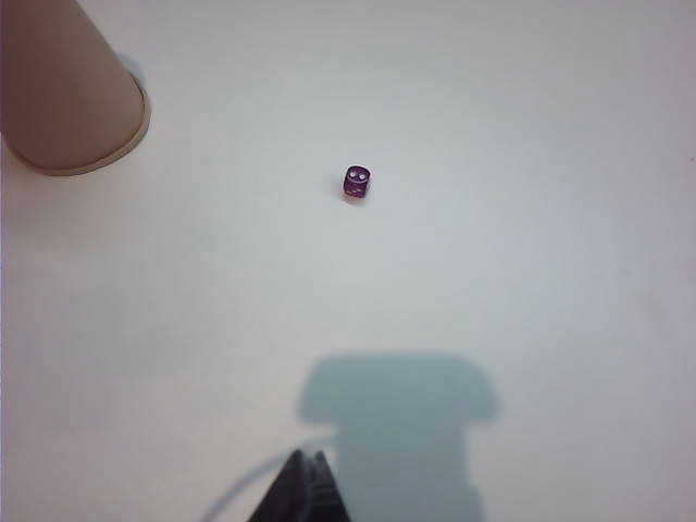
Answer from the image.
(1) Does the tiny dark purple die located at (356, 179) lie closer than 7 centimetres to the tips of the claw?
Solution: Nope
